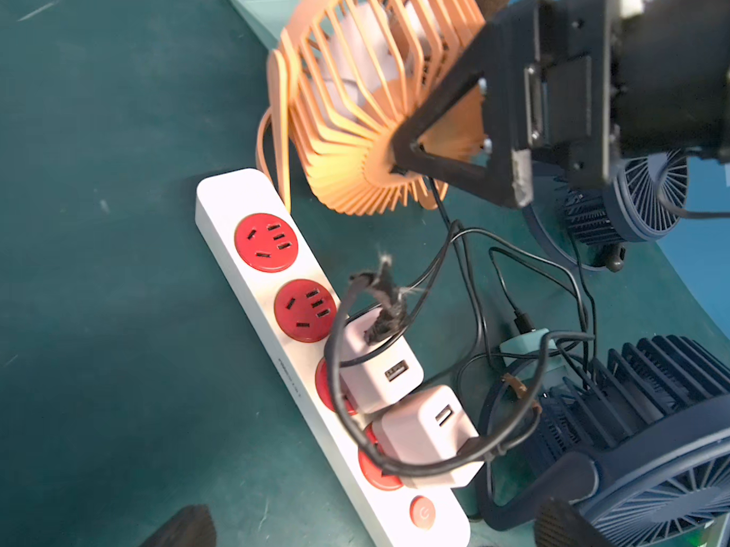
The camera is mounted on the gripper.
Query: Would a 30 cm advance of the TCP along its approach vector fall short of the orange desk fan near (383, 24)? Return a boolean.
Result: false
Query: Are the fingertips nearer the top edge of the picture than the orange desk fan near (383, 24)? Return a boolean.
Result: false
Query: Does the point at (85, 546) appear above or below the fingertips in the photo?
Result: below
